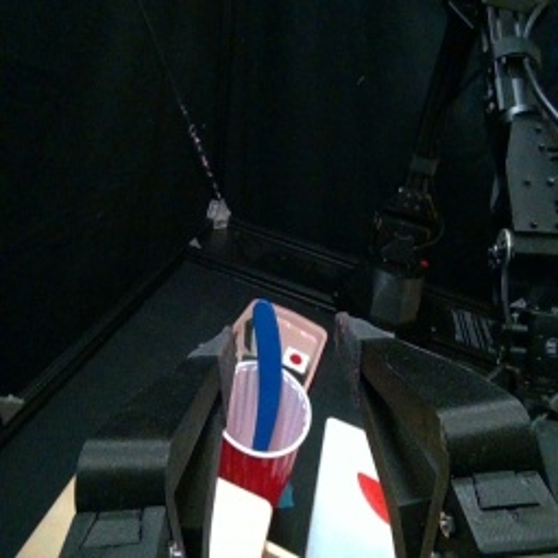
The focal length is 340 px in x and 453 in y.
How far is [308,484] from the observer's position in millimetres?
359

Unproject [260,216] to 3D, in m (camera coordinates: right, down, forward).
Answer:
(-0.045, -0.111, 0.778)

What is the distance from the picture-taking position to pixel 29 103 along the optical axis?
0.33 meters

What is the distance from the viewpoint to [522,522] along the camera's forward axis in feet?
0.21

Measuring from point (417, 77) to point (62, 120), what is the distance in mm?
567

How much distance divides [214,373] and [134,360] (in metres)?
0.39

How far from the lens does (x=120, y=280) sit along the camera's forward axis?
50.1 cm

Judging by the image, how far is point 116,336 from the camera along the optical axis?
0.48 metres

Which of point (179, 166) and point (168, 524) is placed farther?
point (179, 166)

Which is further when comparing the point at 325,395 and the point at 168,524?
the point at 325,395

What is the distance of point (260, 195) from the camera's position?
764 mm

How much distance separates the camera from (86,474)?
6.9 cm

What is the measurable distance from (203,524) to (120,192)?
1.457ft

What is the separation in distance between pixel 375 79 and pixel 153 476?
678 mm

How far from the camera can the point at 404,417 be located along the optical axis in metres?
0.09

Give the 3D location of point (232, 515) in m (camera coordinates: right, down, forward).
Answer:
(-0.032, 0.119, 0.225)

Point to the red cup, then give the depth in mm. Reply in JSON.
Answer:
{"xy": [256, 474], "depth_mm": 271}

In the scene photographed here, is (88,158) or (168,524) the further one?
(88,158)
